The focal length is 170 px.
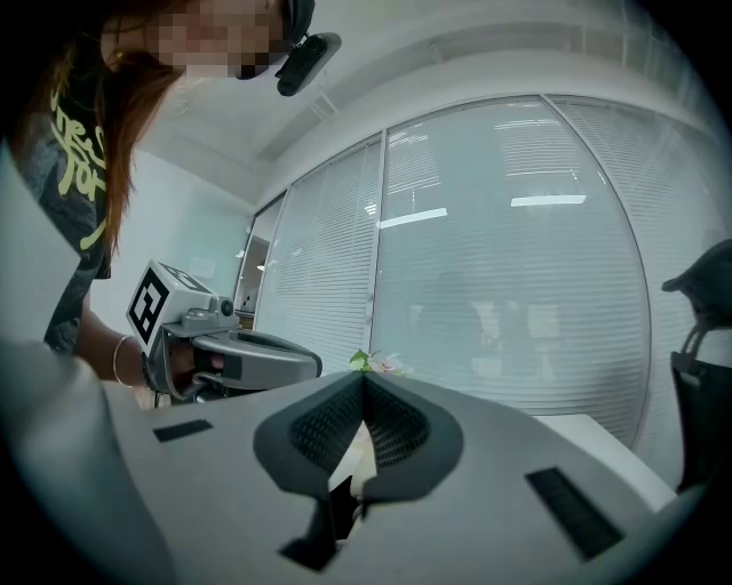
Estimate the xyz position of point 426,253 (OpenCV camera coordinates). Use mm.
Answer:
(228, -134, 651)

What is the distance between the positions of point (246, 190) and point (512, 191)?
280.8 cm

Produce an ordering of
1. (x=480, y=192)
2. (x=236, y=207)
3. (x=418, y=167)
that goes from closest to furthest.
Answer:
(x=480, y=192) → (x=418, y=167) → (x=236, y=207)

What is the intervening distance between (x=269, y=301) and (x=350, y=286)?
0.797 m

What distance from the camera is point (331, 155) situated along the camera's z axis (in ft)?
4.120

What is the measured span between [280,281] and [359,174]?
3.066 ft

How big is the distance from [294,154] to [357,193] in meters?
1.706

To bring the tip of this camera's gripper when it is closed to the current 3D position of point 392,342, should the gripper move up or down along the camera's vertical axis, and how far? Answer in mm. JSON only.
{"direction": "down", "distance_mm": 161}

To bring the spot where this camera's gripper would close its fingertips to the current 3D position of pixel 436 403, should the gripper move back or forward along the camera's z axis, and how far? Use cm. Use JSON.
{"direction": "back", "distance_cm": 4.3}

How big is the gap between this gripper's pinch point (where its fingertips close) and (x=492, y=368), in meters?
0.563

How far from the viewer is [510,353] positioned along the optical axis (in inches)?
16.70

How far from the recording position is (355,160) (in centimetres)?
109.5

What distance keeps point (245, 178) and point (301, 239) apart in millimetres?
1838

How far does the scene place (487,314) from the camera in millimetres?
490

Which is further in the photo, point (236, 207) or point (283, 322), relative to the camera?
point (236, 207)

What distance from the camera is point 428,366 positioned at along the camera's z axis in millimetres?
554

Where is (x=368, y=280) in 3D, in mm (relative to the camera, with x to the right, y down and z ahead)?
(3, -29, 763)

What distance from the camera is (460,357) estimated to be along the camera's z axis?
50.6 cm

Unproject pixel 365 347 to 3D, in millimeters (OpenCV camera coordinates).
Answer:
(-11, 251, 682)

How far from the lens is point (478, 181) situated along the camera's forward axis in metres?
0.584

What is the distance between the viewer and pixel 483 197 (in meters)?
0.564

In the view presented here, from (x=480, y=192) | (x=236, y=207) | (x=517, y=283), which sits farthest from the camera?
(x=236, y=207)

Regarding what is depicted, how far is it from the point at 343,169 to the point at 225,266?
1720 millimetres

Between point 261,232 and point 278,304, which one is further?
point 261,232

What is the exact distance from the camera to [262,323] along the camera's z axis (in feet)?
3.935

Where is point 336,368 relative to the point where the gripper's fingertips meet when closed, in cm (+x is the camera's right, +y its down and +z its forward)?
(-13.7, 32.1, 62.9)

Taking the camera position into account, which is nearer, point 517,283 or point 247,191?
point 517,283
